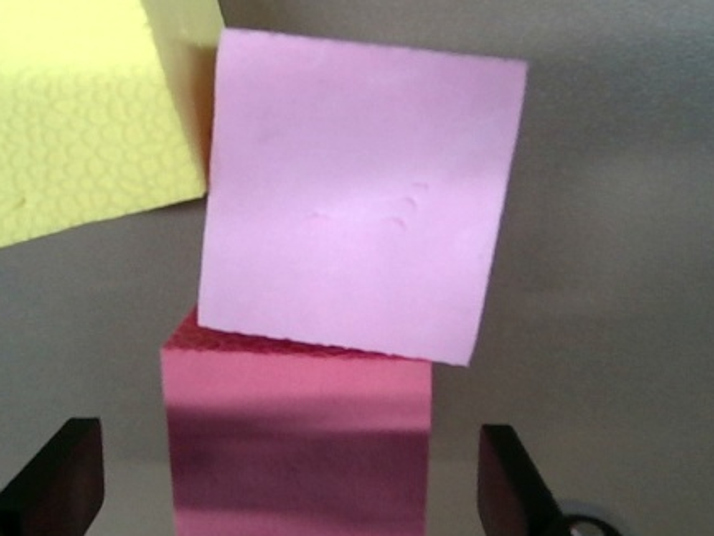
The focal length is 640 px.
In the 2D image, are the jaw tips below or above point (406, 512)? Above.
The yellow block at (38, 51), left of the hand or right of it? Left.
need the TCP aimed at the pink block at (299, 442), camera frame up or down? Up.
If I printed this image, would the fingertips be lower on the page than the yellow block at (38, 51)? Yes.
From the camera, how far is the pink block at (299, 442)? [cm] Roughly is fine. Roughly 14 centimetres.
